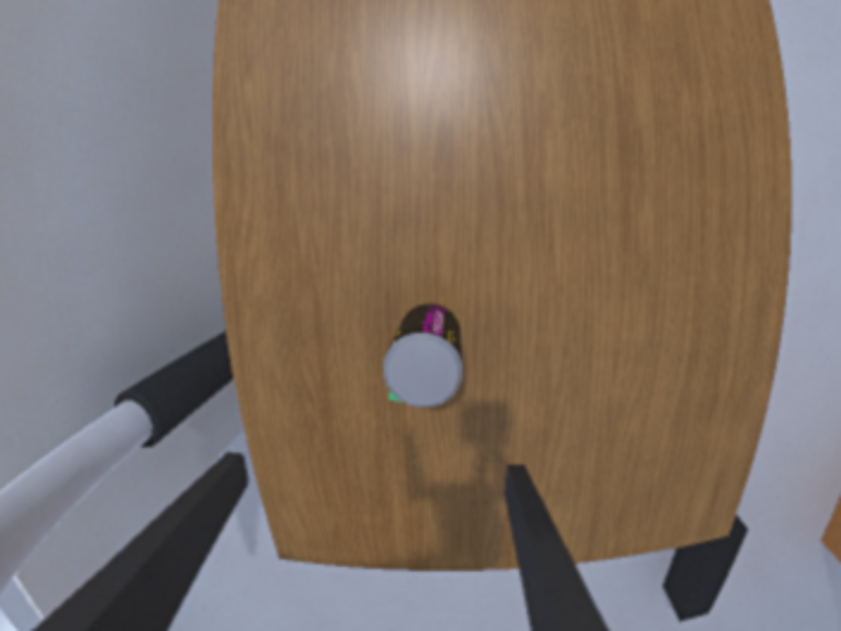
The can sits twenty-three centimetres from the gripper's fingertips.
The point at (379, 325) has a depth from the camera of forty-seven centimetres.
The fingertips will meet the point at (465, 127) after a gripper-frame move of five centimetres right, seventeen centimetres up and thirty-five centimetres forward.
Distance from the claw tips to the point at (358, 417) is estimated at forty centimetres.
